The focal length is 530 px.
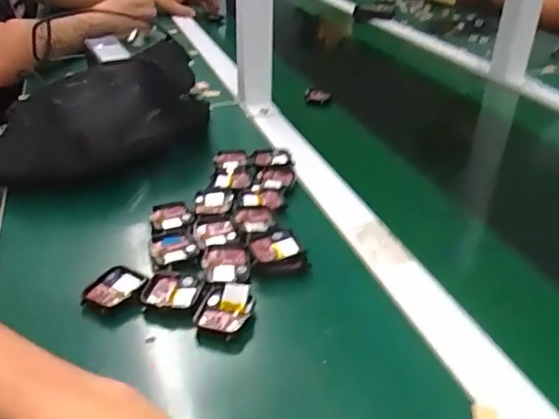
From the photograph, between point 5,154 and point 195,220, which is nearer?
point 195,220

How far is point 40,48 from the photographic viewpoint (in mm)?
890

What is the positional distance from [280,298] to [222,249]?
2.60 inches

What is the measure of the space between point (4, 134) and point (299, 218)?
36.0 cm

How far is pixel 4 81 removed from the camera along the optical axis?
2.734 ft

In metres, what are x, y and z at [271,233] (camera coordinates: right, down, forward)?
(-0.007, 0.020, 0.457)

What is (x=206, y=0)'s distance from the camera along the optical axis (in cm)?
120.4

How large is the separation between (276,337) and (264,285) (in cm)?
4.3

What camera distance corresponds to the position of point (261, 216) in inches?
18.99

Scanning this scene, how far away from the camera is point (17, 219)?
1.738 ft

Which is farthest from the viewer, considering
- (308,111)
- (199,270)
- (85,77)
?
(308,111)

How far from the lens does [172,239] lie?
465 mm

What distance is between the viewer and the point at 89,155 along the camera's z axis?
52.5cm

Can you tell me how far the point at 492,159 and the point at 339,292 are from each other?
24.72 inches

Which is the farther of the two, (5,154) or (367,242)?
(5,154)

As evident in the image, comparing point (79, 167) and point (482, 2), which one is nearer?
point (79, 167)

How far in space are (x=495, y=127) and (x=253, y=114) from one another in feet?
1.409

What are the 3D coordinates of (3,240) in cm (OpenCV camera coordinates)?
(-27.1, 3.1, 52.2)

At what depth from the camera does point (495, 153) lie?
925 mm

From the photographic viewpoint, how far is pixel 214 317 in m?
0.394

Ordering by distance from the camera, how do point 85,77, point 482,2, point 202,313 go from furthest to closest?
point 482,2, point 85,77, point 202,313

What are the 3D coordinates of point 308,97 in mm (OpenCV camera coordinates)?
(41, -161, 761)
